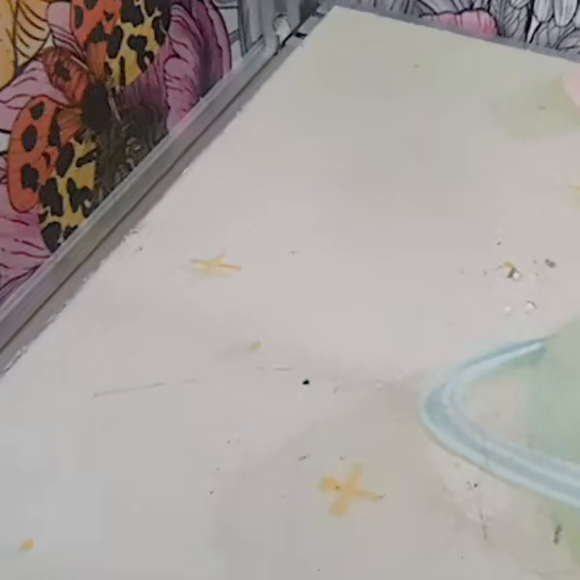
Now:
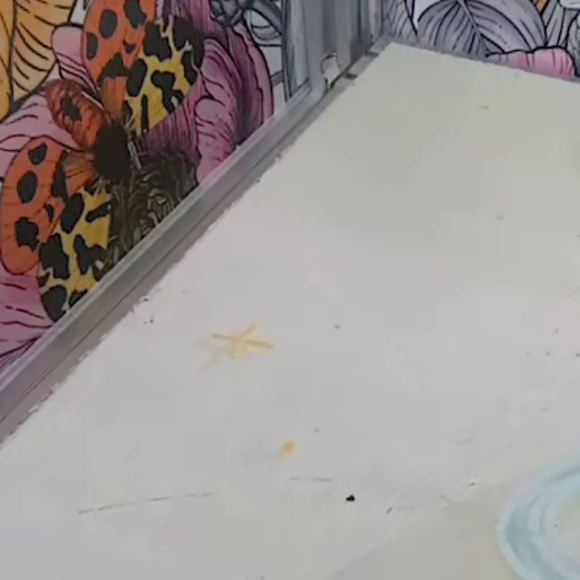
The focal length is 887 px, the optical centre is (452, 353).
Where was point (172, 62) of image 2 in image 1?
[144, 27]
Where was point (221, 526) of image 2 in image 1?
[206, 404]
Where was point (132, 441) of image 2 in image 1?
[131, 342]
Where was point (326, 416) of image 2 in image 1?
[285, 322]
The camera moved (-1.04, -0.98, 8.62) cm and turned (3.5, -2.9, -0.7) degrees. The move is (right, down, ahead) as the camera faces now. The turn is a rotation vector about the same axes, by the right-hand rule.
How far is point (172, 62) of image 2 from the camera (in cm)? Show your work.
Match in image 1: (144, 27)
Lens distortion: small, but non-square pixels can throw off triangulation
Depth ≈ 44.1 cm
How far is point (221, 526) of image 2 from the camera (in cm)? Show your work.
Match in image 1: (206, 404)
Lens distortion: small, but non-square pixels can throw off triangulation
Depth ≈ 27.4 cm
